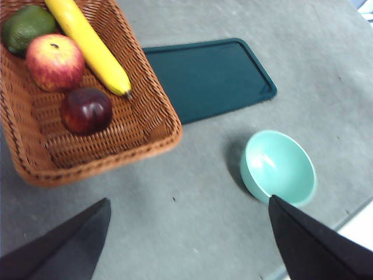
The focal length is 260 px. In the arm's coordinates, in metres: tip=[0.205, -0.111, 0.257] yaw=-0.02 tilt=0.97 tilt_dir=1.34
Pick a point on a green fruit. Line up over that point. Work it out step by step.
Green fruit: pixel (26, 26)
Spot straight below the gripper: (133, 272)
Gap right in the image ≈ -0.183 m
Gap up in the image ≈ 0.276 m
Image right, in the arm's axes = (cos(yaw), sin(yaw)) = (cos(-0.02), sin(-0.02)) = (1.000, -0.020)
Image up, in the arm's axes = (-sin(yaw), cos(yaw)) = (0.020, 1.000)
Move = gap right × image right + gap up × image up = -0.183 × (1.000, -0.020) + 0.276 × (0.020, 1.000) = (-0.177, 0.280) m
Target = tip + move = (0.205, -0.111) + (-0.177, 0.280) = (0.028, 0.169) m
Length of the move = √((-0.177)² + 0.280²) = 0.331 m
Lined up to begin with (within 0.02 m)? 0.331 ≥ 0.02, so no
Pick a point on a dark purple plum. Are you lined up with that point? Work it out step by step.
Dark purple plum: pixel (86, 110)
Spot straight below the gripper: (133, 272)
Gap right in the image ≈ -0.084 m
Gap up in the image ≈ 0.163 m
Image right, in the arm's axes = (cos(yaw), sin(yaw)) = (cos(-0.02), sin(-0.02)) = (1.000, -0.020)
Image up, in the arm's axes = (-sin(yaw), cos(yaw)) = (0.020, 1.000)
Move = gap right × image right + gap up × image up = -0.084 × (1.000, -0.020) + 0.163 × (0.020, 1.000) = (-0.081, 0.165) m
Target = tip + move = (0.205, -0.111) + (-0.081, 0.165) = (0.124, 0.054) m
Length of the move = √((-0.081)² + 0.165²) = 0.184 m
Lined up (within 0.02 m)? 0.184 ≥ 0.02, so no
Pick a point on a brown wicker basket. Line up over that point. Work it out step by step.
Brown wicker basket: pixel (148, 124)
Spot straight below the gripper: (133, 272)
Gap right in the image ≈ -0.004 m
Gap up in the image ≈ 0.191 m
Image right, in the arm's axes = (cos(yaw), sin(yaw)) = (cos(-0.02), sin(-0.02)) = (1.000, -0.020)
Image up, in the arm's axes = (-sin(yaw), cos(yaw)) = (0.020, 1.000)
Move = gap right × image right + gap up × image up = -0.004 × (1.000, -0.020) + 0.191 × (0.020, 1.000) = (0.000, 0.191) m
Target = tip + move = (0.205, -0.111) + (0.000, 0.191) = (0.205, 0.080) m
Length of the move = √(0.000² + 0.191²) = 0.191 m
Lined up to begin with (within 0.02 m)? 0.191 ≥ 0.02, so no
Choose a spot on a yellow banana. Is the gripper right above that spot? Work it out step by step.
Yellow banana: pixel (89, 44)
Spot straight below the gripper: (133, 272)
Gap right in the image ≈ -0.104 m
Gap up in the image ≈ 0.283 m
Image right, in the arm's axes = (cos(yaw), sin(yaw)) = (cos(-0.02), sin(-0.02)) = (1.000, -0.020)
Image up, in the arm's axes = (-sin(yaw), cos(yaw)) = (0.020, 1.000)
Move = gap right × image right + gap up × image up = -0.104 × (1.000, -0.020) + 0.283 × (0.020, 1.000) = (-0.098, 0.285) m
Target = tip + move = (0.205, -0.111) + (-0.098, 0.285) = (0.107, 0.174) m
Length of the move = √((-0.098)² + 0.285²) = 0.301 m
Lined up (within 0.02 m)? 0.301 ≥ 0.02, so no
